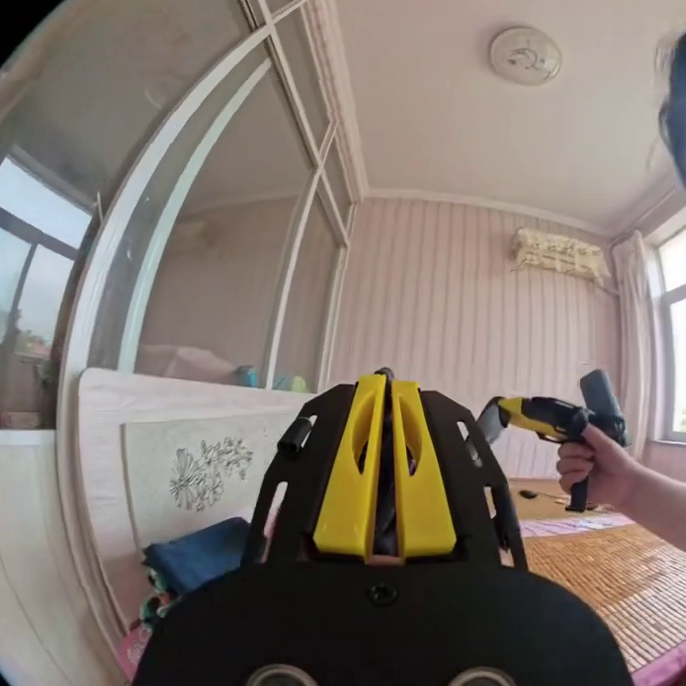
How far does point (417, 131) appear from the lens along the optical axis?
6.583ft

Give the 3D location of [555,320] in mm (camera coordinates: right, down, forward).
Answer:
(2136, -282, 2288)

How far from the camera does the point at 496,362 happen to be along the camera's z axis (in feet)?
7.849

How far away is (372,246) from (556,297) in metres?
2.019

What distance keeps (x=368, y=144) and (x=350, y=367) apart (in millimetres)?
2165

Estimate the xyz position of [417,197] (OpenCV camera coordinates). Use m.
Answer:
(0.766, -1.641, 2.801)

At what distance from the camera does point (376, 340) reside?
8.804ft

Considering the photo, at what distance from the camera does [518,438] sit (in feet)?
7.411

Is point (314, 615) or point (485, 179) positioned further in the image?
point (485, 179)

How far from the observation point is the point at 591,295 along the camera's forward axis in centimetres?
220.0

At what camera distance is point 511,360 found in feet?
7.734

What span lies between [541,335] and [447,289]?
1081 mm

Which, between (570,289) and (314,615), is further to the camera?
(570,289)

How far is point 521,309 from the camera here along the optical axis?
2.390 m

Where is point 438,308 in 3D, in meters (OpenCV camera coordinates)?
(0.917, -0.345, 2.586)

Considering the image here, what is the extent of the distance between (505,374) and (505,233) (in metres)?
1.525

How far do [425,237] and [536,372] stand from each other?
1793 mm

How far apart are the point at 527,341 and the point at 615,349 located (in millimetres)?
1154

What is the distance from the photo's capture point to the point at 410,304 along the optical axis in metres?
2.652

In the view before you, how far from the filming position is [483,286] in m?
2.510
